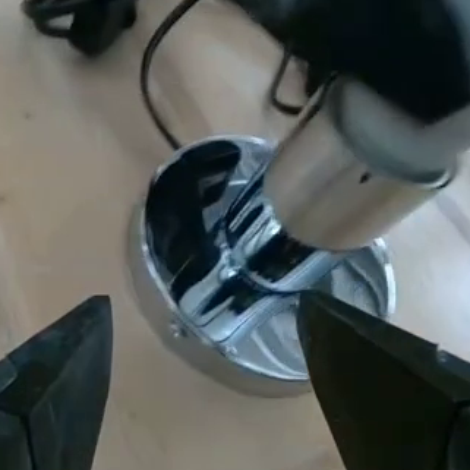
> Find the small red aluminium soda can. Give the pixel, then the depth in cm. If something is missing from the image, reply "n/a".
n/a
